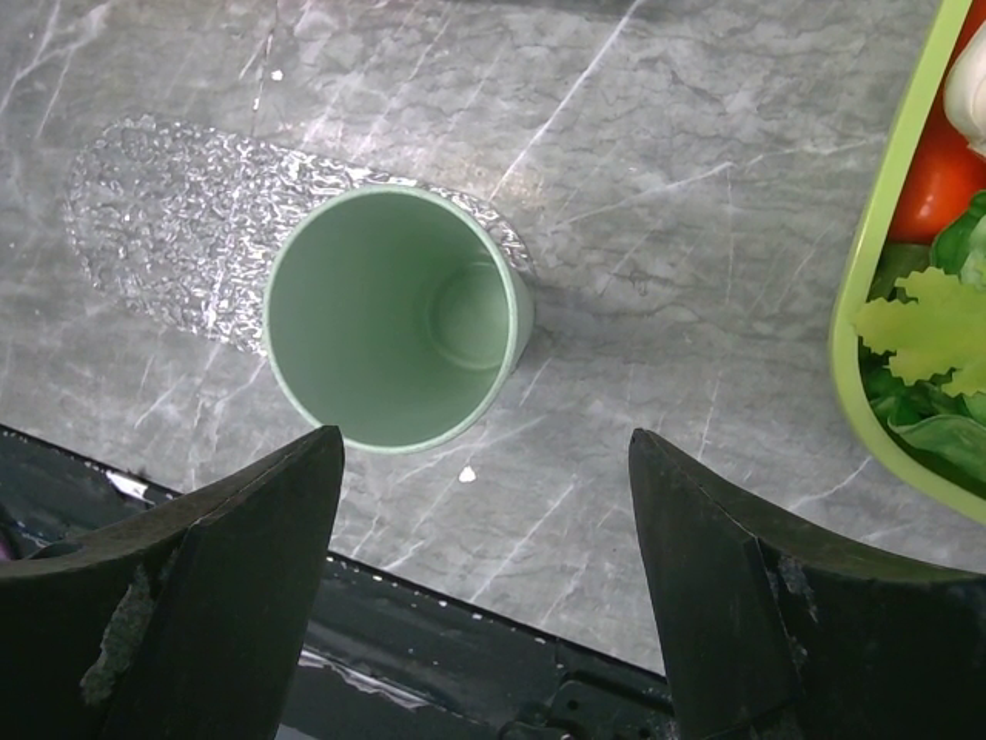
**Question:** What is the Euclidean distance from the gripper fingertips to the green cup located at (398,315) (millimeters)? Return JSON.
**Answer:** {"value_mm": 151}

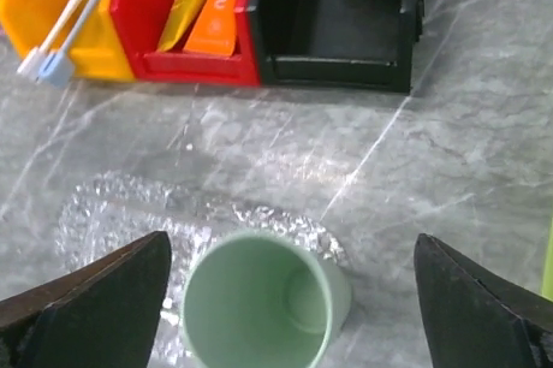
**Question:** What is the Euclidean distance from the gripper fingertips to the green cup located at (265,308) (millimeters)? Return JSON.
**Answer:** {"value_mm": 211}

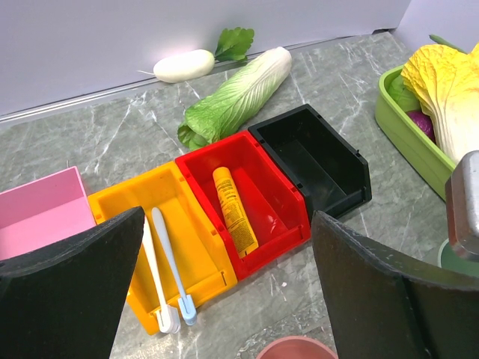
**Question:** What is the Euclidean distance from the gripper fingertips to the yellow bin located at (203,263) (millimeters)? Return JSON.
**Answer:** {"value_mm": 273}

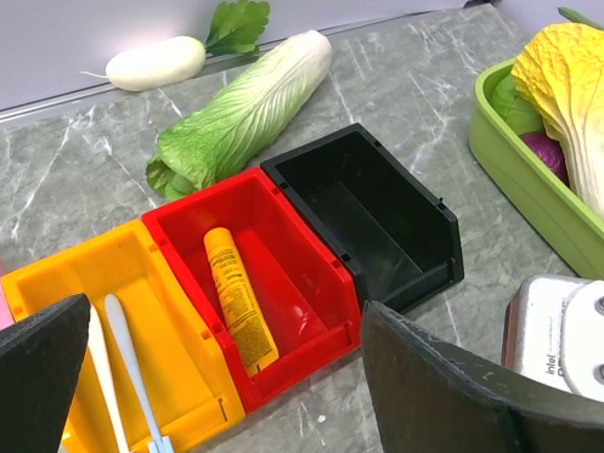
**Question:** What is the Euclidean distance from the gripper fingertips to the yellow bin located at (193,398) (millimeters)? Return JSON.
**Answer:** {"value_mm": 267}

